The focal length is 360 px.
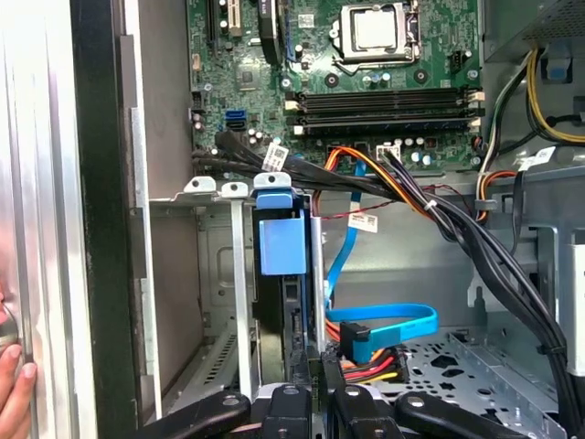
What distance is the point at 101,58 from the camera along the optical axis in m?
0.152

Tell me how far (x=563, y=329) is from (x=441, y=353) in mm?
120

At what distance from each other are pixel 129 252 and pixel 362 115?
0.217 meters

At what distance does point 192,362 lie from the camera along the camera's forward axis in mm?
260

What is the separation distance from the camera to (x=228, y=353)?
0.883ft

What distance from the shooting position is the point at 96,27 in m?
0.151

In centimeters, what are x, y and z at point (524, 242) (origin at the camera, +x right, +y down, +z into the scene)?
(20.1, 1.6, 31.0)

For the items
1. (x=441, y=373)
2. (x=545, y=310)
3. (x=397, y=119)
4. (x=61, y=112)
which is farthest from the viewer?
(x=61, y=112)

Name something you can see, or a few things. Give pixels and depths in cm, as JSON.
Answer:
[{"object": "silver square chip", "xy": [374, 30], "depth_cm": 29.7}]

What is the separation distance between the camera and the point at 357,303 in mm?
328

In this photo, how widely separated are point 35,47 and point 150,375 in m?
0.330

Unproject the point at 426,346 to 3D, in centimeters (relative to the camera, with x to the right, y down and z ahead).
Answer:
(11.6, 10.4, 30.9)

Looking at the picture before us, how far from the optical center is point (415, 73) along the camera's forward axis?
11.81 inches

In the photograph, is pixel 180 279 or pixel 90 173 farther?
pixel 180 279

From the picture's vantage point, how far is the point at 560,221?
0.705 ft

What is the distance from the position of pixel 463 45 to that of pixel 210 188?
26.2 cm

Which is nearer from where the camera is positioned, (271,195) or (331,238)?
(271,195)

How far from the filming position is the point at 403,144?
30.1cm
